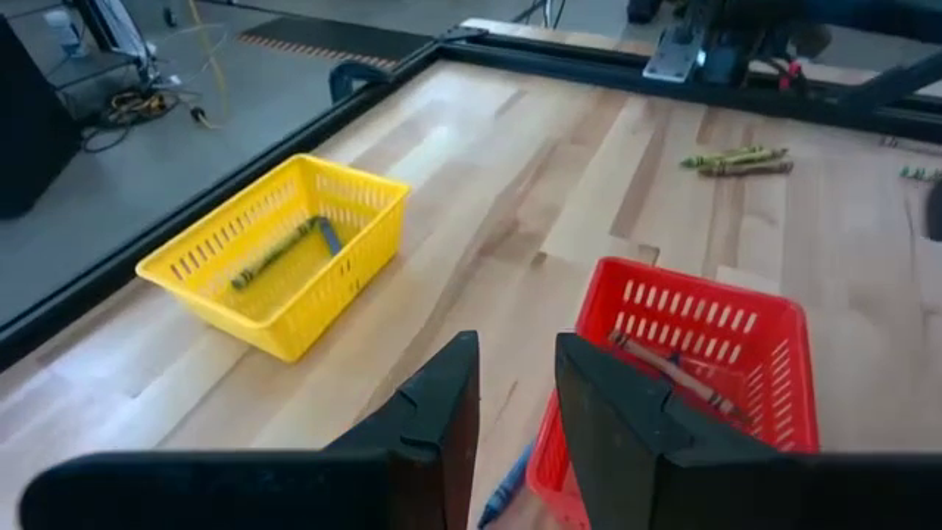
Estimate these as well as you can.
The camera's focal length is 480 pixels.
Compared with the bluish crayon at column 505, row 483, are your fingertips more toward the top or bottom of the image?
Top.

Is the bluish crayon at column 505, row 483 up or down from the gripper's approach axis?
Down.

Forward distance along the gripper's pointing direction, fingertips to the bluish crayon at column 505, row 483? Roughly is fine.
10 centimeters.

